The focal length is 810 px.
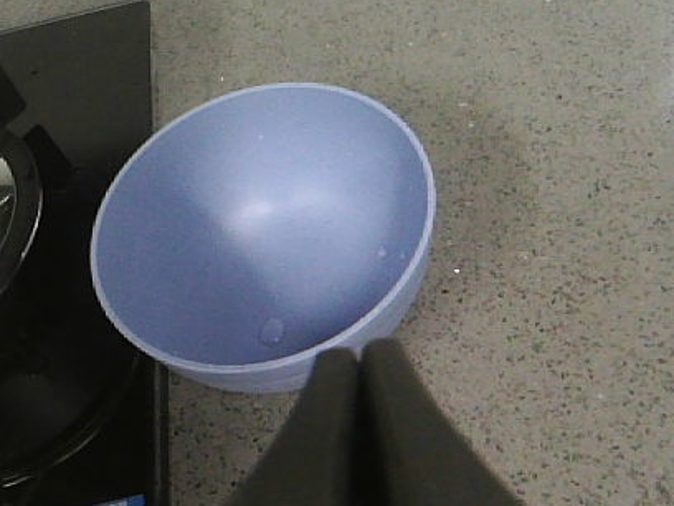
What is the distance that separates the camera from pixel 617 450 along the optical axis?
1.100 ft

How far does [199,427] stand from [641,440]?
0.191m

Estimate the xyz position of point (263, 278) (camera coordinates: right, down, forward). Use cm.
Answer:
(-3.6, 1.2, 40.4)

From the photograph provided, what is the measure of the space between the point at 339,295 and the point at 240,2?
0.252 m

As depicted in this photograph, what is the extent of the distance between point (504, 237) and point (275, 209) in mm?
116

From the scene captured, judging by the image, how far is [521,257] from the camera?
0.392m

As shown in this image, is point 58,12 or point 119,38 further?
point 58,12

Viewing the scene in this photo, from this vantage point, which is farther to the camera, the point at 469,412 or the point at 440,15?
the point at 440,15

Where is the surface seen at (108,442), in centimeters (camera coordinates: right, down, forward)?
(-10.2, 8.4, 37.7)

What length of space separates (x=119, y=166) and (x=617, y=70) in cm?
29.1

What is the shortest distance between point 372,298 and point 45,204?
8.12 inches

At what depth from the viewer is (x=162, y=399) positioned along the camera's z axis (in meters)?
0.389

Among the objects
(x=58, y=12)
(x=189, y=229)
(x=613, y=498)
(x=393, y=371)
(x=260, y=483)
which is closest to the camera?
(x=260, y=483)

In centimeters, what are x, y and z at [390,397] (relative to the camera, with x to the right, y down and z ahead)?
(0.6, 1.7, 9.7)

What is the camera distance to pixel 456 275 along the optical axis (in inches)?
15.52

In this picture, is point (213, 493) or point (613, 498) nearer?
point (613, 498)

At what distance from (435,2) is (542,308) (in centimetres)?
23.0

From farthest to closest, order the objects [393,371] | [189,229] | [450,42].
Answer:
[450,42]
[189,229]
[393,371]

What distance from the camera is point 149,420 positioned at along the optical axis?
37.9cm

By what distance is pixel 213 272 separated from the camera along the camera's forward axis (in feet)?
1.287

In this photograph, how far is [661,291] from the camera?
36.9cm

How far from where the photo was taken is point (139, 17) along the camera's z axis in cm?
54.7

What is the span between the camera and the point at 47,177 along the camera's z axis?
479mm
